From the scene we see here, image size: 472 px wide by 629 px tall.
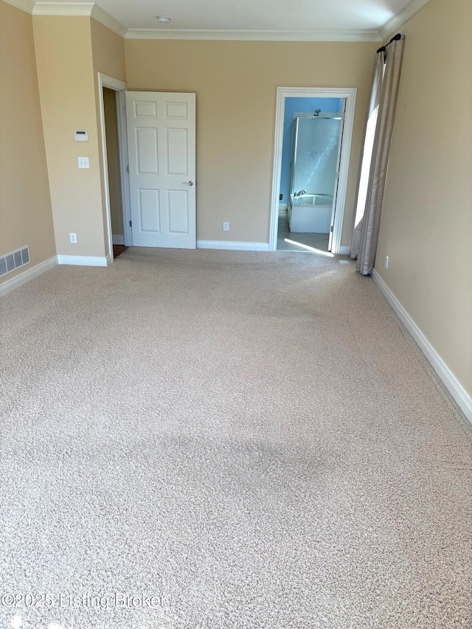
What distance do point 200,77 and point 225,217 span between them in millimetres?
1714

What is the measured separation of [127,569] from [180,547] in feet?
0.66

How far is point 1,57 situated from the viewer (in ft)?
12.9

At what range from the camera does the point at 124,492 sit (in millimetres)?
1915

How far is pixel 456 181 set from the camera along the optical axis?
286 centimetres

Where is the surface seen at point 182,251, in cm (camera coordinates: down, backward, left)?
(-85, -598, 72)

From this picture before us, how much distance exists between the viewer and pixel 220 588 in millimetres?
1514

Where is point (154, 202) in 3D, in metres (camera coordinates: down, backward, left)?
(-1.49, -5.91, 1.08)

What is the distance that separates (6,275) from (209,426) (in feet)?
9.63

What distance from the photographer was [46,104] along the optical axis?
15.2 feet

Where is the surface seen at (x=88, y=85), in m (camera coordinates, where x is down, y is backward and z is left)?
(-2.34, -4.57, 1.51)

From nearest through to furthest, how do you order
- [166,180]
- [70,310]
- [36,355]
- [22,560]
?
1. [22,560]
2. [36,355]
3. [70,310]
4. [166,180]

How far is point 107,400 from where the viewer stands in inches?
102

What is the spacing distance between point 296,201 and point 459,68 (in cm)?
487

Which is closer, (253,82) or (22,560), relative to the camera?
(22,560)

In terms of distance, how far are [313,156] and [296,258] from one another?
124 inches

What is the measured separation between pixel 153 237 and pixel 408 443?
4.63 metres

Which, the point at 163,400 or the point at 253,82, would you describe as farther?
the point at 253,82

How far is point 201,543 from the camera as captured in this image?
1.68 m

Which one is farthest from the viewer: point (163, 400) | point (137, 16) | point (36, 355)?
point (137, 16)

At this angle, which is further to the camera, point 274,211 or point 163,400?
point 274,211

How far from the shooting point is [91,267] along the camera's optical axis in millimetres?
5148

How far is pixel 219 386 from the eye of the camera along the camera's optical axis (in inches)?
109
